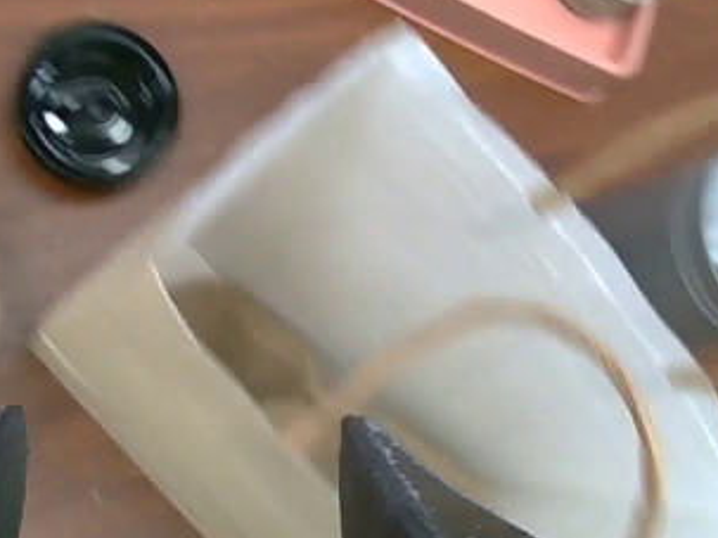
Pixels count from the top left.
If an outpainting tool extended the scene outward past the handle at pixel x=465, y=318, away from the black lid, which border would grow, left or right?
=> right
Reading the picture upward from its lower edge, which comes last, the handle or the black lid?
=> the black lid
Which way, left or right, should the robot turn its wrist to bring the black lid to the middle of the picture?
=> left
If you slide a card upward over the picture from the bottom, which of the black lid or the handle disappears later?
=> the black lid
